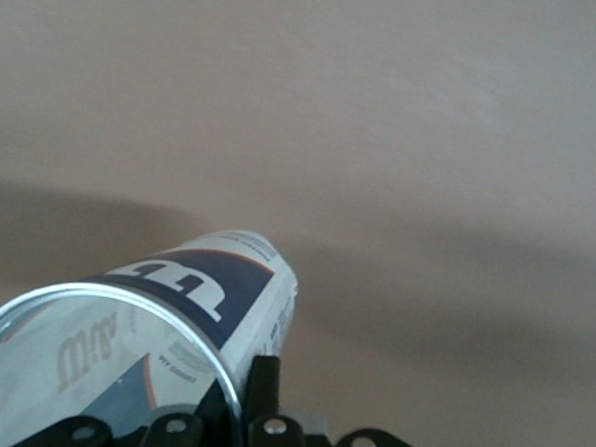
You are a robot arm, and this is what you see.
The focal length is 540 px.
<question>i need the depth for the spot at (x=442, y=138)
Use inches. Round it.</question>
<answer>Estimated at 17 in.</answer>
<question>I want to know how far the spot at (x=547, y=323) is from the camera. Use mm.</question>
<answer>Roughly 504 mm.</answer>
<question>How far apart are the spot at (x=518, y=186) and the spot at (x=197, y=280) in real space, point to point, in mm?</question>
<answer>approx 378 mm</answer>
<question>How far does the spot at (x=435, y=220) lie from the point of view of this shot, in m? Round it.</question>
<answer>It's 0.46 m away.</answer>
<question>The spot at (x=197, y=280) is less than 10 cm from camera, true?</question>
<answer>no</answer>
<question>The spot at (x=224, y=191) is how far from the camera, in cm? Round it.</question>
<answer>Roughly 42 cm.</answer>
